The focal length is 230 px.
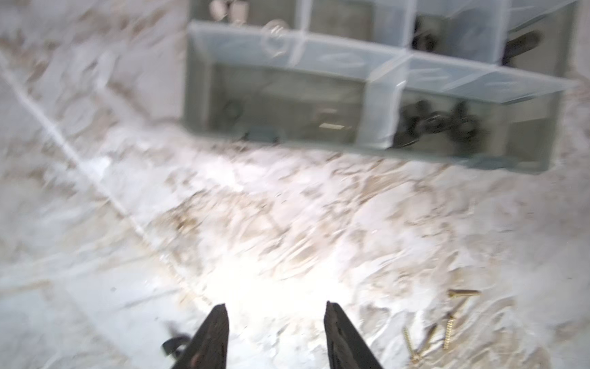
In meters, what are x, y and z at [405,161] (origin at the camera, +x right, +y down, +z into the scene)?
(0.109, -0.021, 0.236)

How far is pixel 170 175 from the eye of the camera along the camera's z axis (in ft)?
0.636

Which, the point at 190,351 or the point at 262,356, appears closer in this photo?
the point at 190,351

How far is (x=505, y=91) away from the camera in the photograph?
0.217m

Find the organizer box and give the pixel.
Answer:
[311,139]

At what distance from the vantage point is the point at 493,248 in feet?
0.866

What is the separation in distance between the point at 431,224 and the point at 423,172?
52 mm

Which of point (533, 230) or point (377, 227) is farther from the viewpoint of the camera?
point (533, 230)

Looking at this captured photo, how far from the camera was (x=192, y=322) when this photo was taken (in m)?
0.207

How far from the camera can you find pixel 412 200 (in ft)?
0.790

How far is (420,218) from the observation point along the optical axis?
9.61 inches

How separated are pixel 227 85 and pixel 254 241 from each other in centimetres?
13.3

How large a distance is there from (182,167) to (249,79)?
93 mm

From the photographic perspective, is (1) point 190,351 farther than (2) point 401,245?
No

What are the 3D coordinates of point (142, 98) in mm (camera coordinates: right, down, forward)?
(-129, -67, 185)

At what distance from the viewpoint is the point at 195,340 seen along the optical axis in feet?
0.231

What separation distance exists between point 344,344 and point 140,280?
0.202 m

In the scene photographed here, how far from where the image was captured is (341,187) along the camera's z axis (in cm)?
22.5
